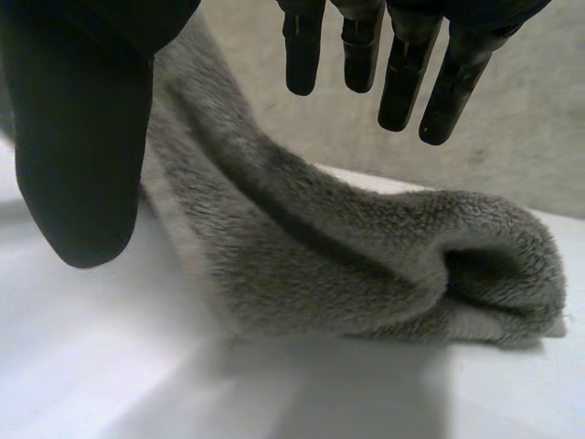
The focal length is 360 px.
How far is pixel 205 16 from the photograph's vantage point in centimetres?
79.4

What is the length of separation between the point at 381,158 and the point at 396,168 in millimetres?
34

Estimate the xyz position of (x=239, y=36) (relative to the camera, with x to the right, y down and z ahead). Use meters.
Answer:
(-0.105, -0.386, 0.766)

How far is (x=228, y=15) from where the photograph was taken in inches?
30.18

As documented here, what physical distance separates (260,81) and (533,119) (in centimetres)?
51.1

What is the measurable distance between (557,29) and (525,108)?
0.377 ft

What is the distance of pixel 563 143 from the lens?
22.22 inches

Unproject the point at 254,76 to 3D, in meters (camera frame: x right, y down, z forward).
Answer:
(-0.075, -0.302, 0.774)

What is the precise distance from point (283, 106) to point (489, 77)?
0.38 meters

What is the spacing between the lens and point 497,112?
0.59 meters

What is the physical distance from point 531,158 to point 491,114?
0.10 metres

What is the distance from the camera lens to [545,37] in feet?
1.78

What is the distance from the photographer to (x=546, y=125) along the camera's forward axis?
569mm

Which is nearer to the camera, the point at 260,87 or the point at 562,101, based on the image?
the point at 562,101

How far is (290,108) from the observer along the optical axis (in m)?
0.76

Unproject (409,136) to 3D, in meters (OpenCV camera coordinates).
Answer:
(0.223, -0.147, 0.664)

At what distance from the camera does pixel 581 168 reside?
1.844ft

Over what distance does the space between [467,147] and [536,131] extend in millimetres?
102

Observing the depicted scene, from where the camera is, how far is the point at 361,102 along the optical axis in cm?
68.9
